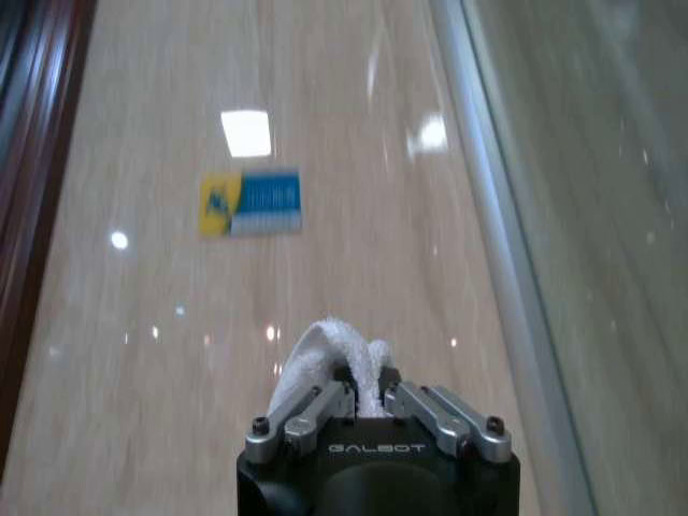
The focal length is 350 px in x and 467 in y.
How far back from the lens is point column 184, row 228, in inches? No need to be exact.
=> The depth is 15 in.
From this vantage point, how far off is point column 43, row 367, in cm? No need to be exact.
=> It's about 33 cm away.
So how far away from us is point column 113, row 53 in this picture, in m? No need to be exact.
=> 0.45 m, roughly.
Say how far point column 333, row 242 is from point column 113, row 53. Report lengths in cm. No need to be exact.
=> ~35 cm
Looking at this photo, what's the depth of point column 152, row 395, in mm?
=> The depth is 329 mm.
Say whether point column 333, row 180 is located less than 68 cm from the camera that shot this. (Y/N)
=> Y
